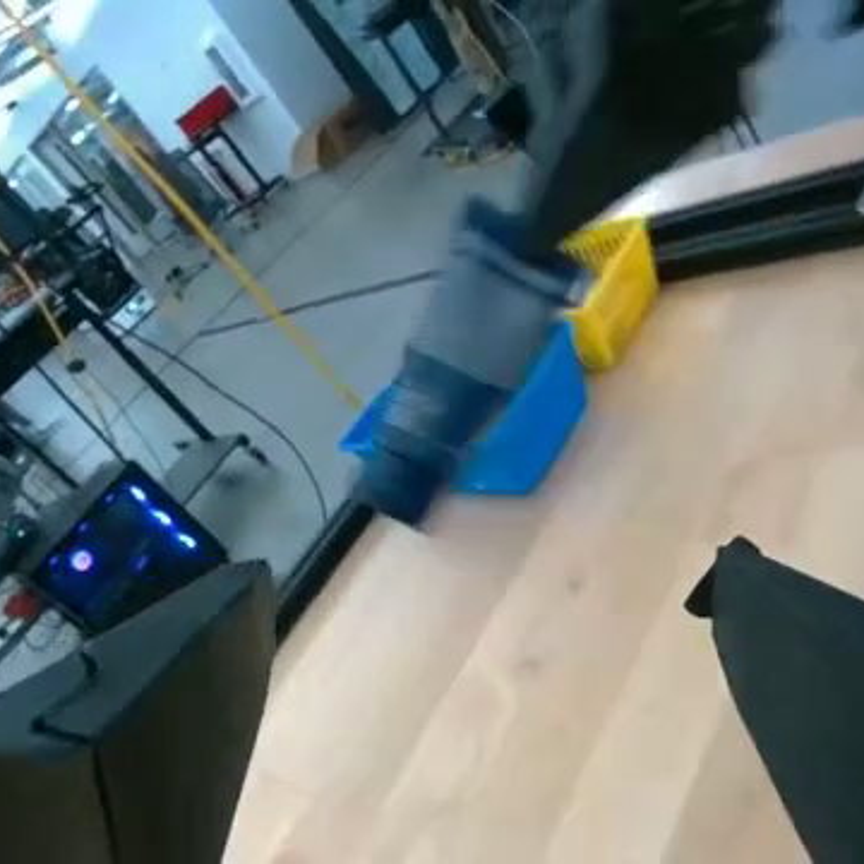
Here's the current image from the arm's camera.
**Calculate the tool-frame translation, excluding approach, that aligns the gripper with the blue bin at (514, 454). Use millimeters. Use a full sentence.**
The sideways and vertical offset from the gripper's axis to the blue bin at (514, 454) is 47 millimeters right and 110 millimeters down.

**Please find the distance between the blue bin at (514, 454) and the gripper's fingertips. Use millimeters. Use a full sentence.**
The gap from the gripper tips to the blue bin at (514, 454) is around 356 millimeters.

